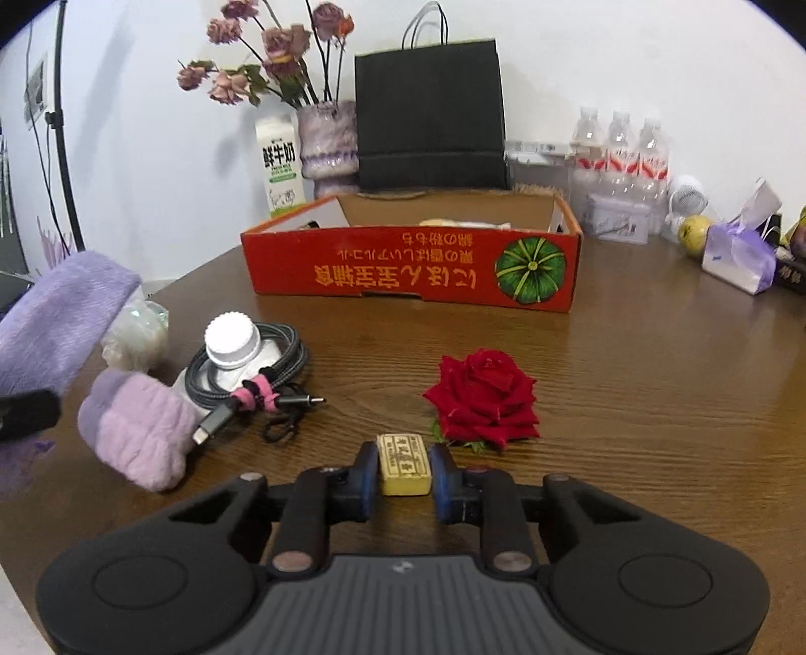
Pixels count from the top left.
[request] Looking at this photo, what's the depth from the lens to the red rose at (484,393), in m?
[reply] 0.177 meters or so.
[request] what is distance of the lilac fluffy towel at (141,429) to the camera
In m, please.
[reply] The camera is 0.154 meters from the lilac fluffy towel at (141,429).
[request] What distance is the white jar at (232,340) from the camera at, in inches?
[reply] It's roughly 9.4 inches from the lens.
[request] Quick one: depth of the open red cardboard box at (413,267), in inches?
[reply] It's 12.5 inches away.
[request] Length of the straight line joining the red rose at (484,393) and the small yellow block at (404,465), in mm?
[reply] Estimated: 53 millimeters.
